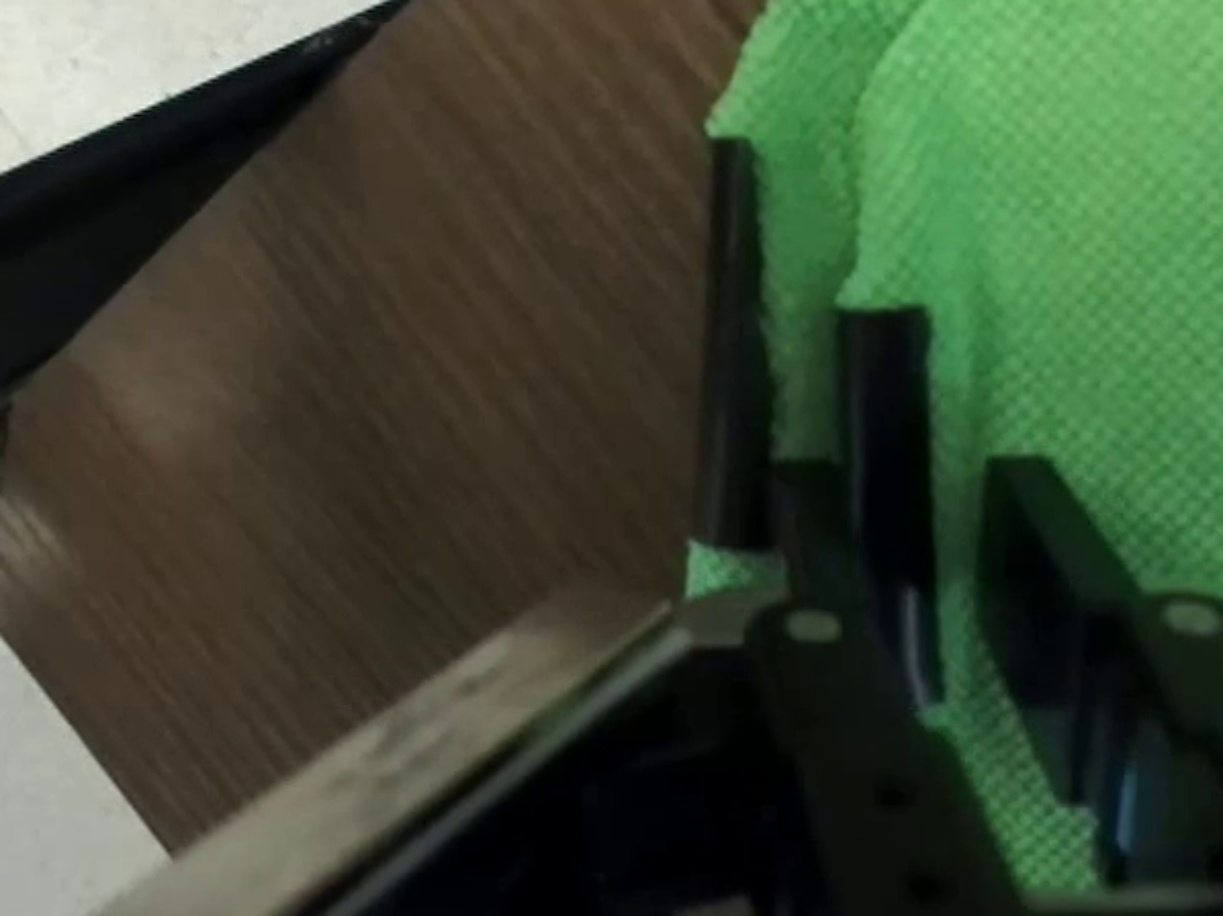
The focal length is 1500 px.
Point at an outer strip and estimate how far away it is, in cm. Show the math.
Pixel: (735, 338)
Opposite edges: (734, 138), (734, 551)
Span in the image = 551 - 138 = 413 px
Real span ≈ 4.8 cm
Depth = focal length · real span / span in the image = 1500 · 4.8 / 413 = 17.4 cm
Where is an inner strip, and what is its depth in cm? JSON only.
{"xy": [886, 420], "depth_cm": 16.7}
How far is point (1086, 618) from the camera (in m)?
0.134
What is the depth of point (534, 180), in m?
0.188
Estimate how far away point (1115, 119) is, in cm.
16.5
